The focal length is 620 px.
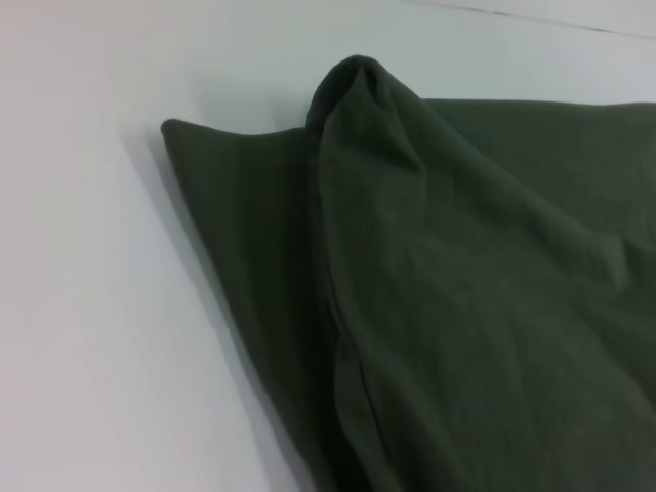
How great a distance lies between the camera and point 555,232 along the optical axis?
0.313 meters

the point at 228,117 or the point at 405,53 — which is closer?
the point at 228,117

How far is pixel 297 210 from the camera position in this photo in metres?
0.261

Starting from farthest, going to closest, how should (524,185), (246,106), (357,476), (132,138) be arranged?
(524,185)
(246,106)
(132,138)
(357,476)

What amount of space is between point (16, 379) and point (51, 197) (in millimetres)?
67

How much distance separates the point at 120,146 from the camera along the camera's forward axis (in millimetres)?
243

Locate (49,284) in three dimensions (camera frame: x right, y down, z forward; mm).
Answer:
(-87, 11, 203)

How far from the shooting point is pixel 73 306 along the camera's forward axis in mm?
202

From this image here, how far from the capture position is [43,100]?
241 mm

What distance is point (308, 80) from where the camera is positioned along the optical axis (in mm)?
314

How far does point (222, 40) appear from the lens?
0.997 feet

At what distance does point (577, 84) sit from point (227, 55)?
0.259m

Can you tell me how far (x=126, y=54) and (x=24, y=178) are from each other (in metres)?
0.082

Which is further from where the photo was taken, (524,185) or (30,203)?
(524,185)

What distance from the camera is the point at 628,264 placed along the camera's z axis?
13.08 inches

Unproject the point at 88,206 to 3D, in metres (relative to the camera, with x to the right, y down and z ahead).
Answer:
(-0.083, -0.016, 0.224)

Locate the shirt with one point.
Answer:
[461, 309]

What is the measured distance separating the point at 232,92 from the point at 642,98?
13.02 inches
